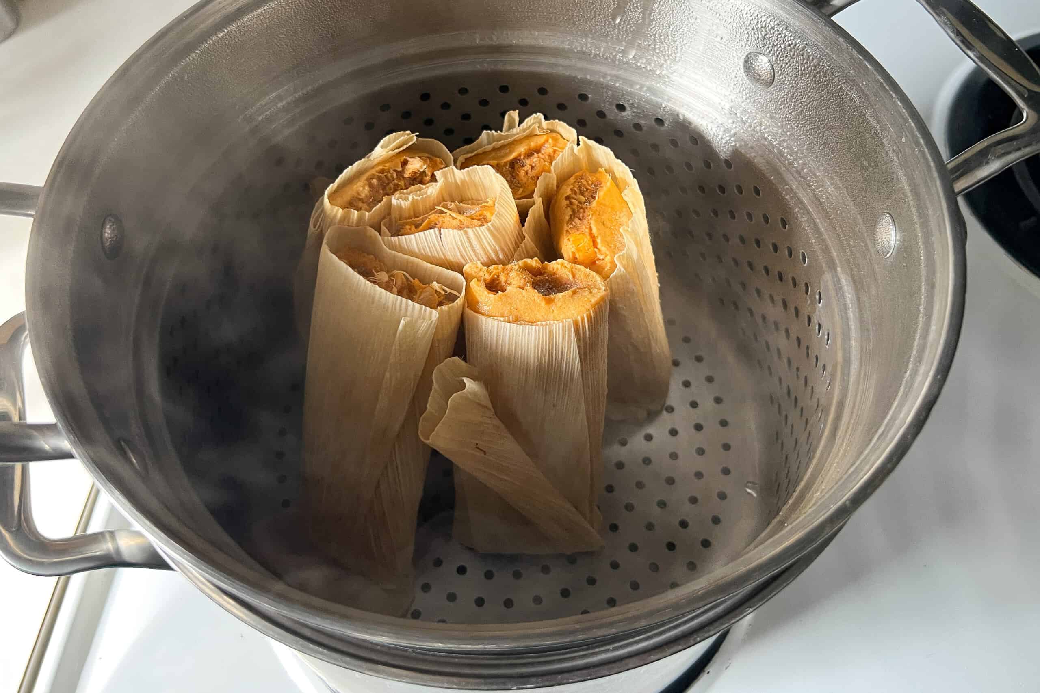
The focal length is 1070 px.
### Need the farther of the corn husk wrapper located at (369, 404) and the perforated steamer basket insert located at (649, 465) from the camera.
The perforated steamer basket insert.

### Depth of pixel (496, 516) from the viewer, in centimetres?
Around 36.8 centimetres.

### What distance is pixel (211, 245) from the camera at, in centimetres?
I'd say 36.2 centimetres.

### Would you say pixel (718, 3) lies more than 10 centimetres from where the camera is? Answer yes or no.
Yes.

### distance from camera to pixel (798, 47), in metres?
About 0.325 metres.

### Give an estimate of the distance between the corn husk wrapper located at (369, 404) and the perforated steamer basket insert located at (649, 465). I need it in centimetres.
Looks like 11.5 centimetres.

